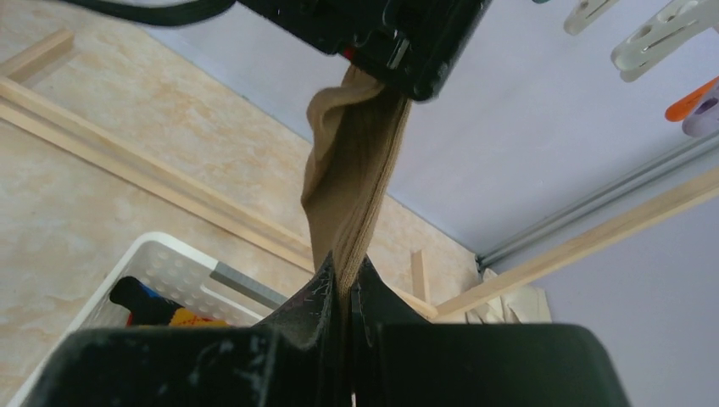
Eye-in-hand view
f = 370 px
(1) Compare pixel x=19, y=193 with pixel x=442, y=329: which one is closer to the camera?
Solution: That would be pixel x=442, y=329.
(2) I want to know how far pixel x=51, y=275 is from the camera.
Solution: I'd estimate 30.7 cm.
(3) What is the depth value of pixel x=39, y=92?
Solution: Approximately 38.4 cm.
